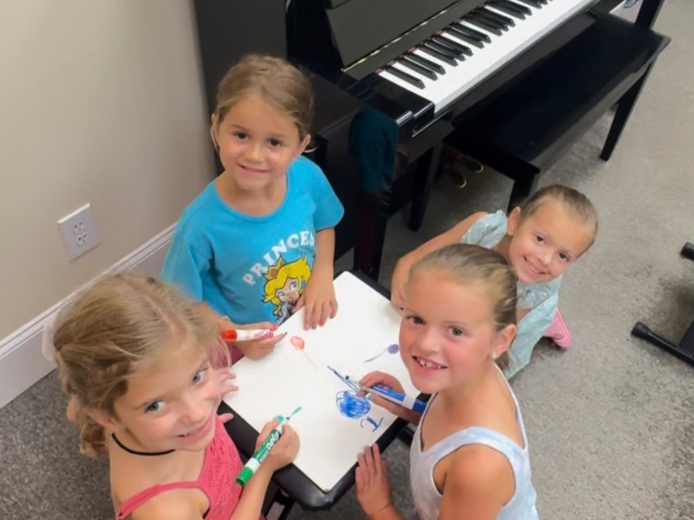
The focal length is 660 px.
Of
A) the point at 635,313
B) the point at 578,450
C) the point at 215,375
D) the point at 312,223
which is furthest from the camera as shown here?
the point at 635,313

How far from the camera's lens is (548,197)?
50.9 inches

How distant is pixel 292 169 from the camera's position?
1.32m

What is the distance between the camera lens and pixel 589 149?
2.53 metres

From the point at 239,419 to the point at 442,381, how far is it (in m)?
0.36

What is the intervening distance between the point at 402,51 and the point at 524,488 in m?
0.96

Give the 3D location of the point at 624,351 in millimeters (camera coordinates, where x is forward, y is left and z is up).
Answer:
(1901, -799, -264)

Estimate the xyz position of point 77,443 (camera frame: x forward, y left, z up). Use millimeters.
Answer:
(1610, 654, -444)

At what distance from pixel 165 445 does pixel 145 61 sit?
956mm

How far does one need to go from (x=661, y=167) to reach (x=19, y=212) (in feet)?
7.11

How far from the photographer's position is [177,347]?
2.68 feet

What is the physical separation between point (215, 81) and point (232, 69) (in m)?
0.48

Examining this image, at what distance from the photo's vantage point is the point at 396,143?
136cm

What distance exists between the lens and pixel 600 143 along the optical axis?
256cm

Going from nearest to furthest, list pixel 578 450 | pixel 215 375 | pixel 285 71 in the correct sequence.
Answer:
pixel 215 375, pixel 285 71, pixel 578 450

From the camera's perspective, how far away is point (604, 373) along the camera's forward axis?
1.85 m

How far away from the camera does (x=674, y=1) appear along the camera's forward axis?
335 cm

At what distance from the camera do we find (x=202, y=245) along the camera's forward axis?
1.20 metres

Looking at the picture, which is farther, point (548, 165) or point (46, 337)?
point (548, 165)

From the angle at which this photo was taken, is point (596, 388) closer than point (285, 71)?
No

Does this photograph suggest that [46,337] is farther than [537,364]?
No

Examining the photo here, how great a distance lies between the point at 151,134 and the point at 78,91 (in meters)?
0.24

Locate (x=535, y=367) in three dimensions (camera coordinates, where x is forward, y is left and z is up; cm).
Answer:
(184, -53, -30)
